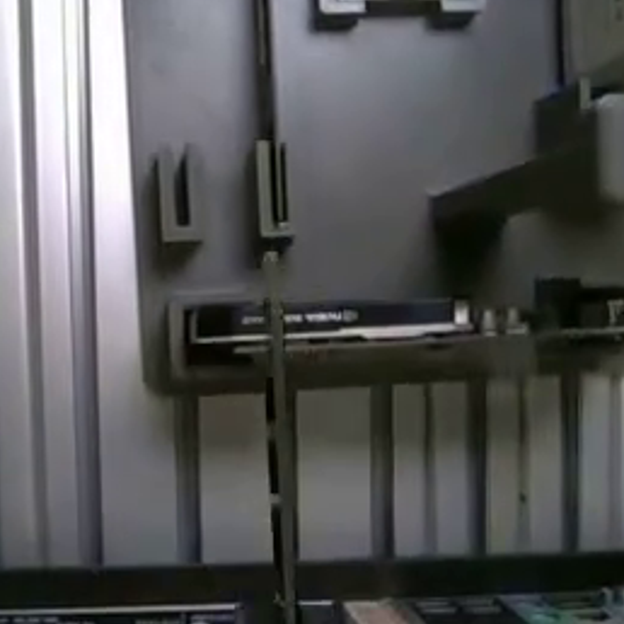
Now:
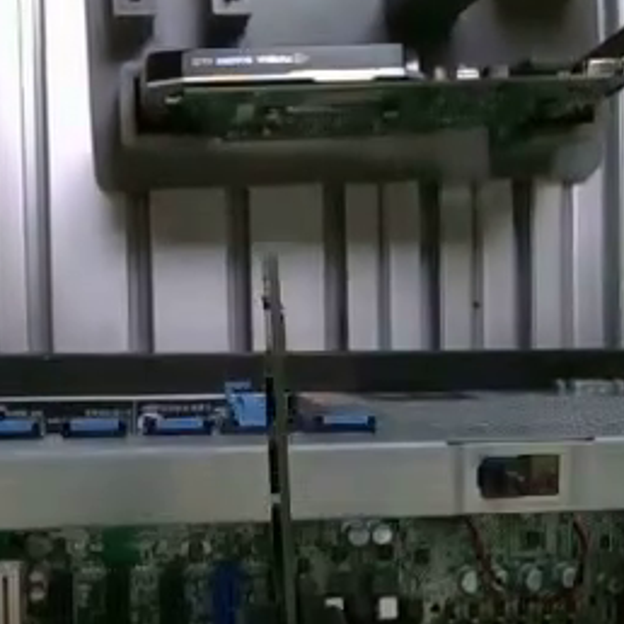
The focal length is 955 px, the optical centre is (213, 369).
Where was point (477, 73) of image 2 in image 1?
[527, 327]
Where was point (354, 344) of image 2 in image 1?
[399, 544]
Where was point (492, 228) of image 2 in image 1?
[539, 421]
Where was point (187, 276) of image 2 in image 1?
[233, 479]
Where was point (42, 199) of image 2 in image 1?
[91, 404]
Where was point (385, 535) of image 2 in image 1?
out of view
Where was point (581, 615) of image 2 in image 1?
out of view
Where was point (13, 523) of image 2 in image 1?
out of view
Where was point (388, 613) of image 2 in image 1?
out of view
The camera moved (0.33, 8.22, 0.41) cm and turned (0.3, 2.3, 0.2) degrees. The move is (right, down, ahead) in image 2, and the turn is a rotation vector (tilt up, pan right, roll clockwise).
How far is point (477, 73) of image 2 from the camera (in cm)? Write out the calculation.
Same point in image 1: (527, 327)
Lens distortion: small
Without the rotation = (527, 327) rotated by (-0.3, -2.3, -0.2) degrees = (485, 331)
Disparity in y = 331 - 73 = 258 px
Pixels from centre = 331 - 369 = -38 px
Depth = (focal length · move down - pixels from centre · move ahead) / disparity = (955 · 8.22 - (-38) · 0.41) / 258 = (7850.1 - (-15.58)) / 258 = 7865.68 / 258 = 30.5 cm
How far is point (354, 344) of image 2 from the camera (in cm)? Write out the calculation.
Same point in image 1: (399, 544)
Lens distortion: small
Without the rotation = (399, 544) rotated by (-0.3, -2.3, -0.2) degrees = (360, 547)
Disparity in y = 547 - 344 = 203 px
Pixels from centre = 547 - 369 = 178 px
Depth = (focal length · move down - pixels from centre · move ahead) / disparity = (955 · 8.22 - 178 · 0.41) / 203 = (7850.1 - 72.98) / 203 = 7777.12 / 203 = 38.3 cm
